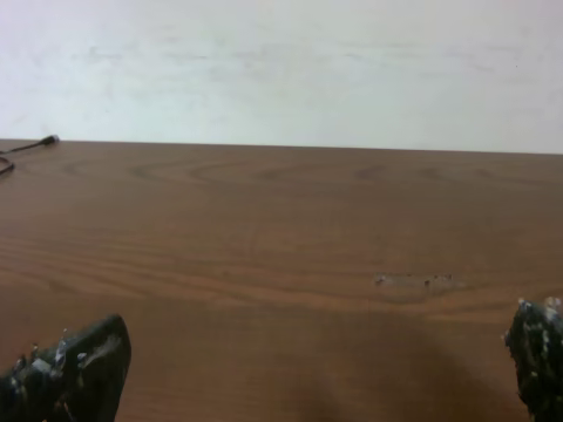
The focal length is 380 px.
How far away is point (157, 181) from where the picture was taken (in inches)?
21.42

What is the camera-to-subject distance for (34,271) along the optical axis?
1.286 feet

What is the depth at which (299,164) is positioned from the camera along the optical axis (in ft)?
1.85

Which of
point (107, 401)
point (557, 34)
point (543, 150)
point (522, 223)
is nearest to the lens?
point (107, 401)

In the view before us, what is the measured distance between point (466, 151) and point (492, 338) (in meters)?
0.36

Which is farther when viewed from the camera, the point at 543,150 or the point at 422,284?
the point at 543,150

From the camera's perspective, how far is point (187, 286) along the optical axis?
1.182ft

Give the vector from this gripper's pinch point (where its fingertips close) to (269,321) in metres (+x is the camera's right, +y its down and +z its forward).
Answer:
(-0.016, 0.057, 0.223)

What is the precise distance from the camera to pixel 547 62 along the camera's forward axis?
488mm

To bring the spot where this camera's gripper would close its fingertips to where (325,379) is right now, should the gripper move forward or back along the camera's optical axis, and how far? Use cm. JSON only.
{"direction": "forward", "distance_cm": 17.4}

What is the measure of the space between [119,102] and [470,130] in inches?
22.04

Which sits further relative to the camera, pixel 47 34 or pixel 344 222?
pixel 47 34

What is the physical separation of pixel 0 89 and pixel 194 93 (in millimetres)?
343

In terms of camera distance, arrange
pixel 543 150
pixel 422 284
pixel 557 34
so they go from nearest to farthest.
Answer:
pixel 422 284, pixel 557 34, pixel 543 150

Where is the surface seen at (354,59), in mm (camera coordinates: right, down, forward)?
(105, -217, 535)

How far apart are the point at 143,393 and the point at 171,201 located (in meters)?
0.27

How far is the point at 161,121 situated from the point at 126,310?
0.39 meters

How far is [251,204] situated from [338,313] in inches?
7.98

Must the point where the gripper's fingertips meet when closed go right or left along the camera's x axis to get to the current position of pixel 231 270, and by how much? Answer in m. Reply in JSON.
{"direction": "left", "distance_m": 0.054}

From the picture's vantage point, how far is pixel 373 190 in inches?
19.20

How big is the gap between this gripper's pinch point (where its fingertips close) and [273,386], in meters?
0.19

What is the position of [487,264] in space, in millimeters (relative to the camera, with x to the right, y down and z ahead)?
(200, 52, 356)

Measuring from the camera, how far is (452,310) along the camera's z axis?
311mm

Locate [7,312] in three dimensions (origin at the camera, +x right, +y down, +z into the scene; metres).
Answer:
(-0.237, 0.088, 0.347)

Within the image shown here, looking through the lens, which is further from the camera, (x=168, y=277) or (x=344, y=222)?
(x=344, y=222)

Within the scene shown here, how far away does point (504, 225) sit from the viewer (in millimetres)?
405

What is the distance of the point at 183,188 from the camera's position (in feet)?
1.72
